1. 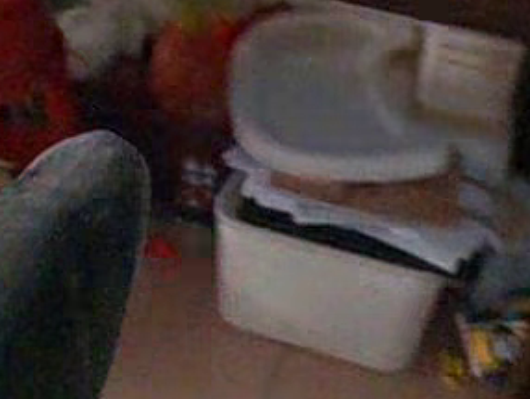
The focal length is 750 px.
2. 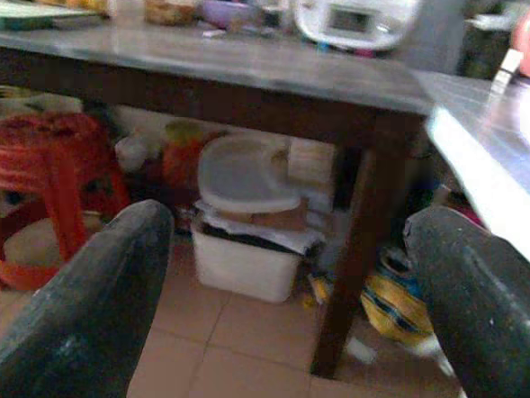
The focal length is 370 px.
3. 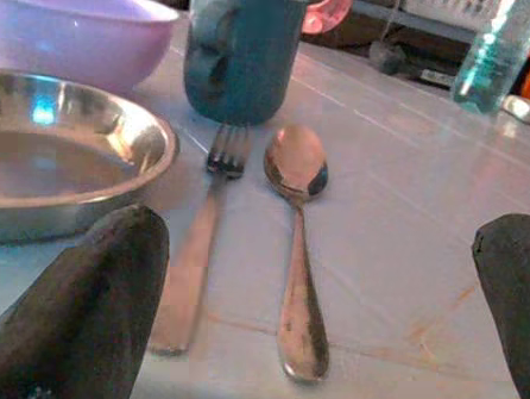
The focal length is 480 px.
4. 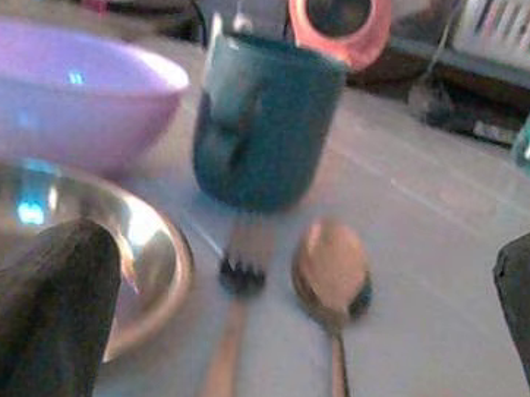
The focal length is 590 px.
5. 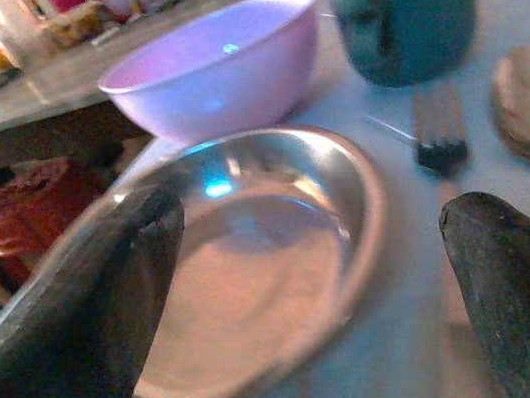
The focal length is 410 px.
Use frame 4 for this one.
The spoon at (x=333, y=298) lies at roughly 25.6 cm from the camera.
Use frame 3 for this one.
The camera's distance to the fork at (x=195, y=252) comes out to 19.0 cm.
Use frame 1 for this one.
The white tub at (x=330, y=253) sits 91.9 cm from the camera.
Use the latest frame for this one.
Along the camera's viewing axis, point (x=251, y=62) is 19.0 cm out.
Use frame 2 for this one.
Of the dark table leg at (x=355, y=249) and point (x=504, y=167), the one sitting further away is the dark table leg at (x=355, y=249).
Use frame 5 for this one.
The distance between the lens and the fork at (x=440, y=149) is 16.3 cm.
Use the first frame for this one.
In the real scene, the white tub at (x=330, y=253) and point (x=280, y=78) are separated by 29.8 cm, point to point.
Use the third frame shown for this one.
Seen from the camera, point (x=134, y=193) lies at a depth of 18.2 cm.
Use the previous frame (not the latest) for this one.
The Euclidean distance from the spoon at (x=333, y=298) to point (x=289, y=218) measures 8.3 cm.
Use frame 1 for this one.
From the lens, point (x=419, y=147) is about 97.0 cm away.
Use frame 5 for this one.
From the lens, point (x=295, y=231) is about 16.5 cm away.
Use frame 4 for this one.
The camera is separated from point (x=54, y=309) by 7.2 cm.
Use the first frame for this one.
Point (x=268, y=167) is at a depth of 94.7 cm.
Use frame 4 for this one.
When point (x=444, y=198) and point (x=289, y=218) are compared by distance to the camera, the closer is point (x=289, y=218).
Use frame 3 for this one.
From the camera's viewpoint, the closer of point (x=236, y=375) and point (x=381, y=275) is point (x=236, y=375).
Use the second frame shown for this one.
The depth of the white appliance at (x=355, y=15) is 81.8 cm.
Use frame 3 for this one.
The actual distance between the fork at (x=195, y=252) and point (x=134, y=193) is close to 3.2 cm.
